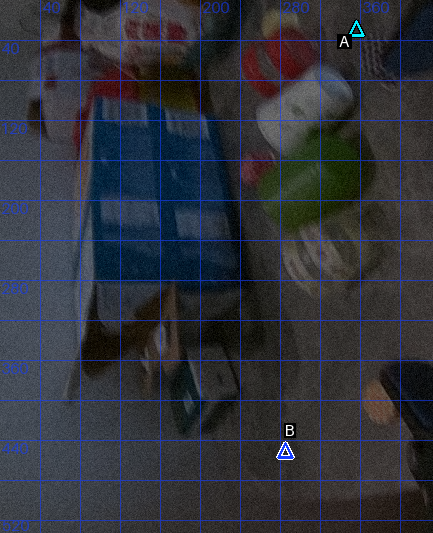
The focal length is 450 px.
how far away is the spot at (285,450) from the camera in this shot Approx. 51.5 centimetres
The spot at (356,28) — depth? Approx. 38.1 centimetres
